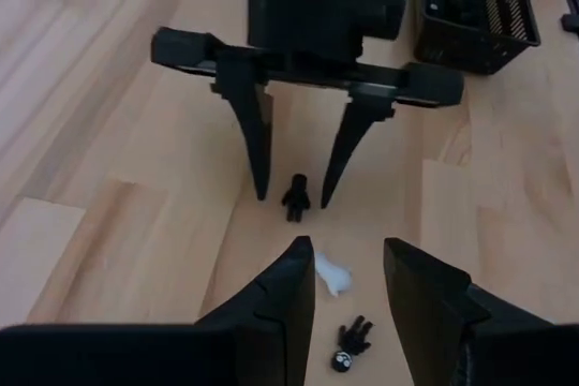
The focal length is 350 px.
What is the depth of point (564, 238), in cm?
27.8
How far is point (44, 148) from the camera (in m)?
0.248
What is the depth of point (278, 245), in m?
0.241
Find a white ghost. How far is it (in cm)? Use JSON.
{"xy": [332, 272], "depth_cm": 23.3}
